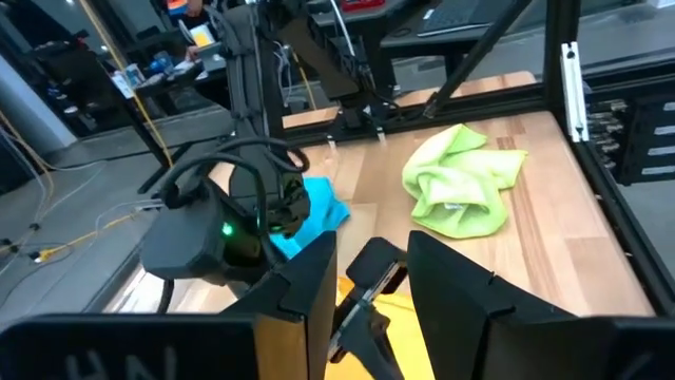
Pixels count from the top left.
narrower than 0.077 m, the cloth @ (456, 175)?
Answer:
no
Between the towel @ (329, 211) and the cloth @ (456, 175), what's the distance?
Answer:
about 0.193 m
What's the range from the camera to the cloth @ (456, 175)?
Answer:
about 0.479 m
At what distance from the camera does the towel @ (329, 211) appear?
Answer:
about 0.528 m
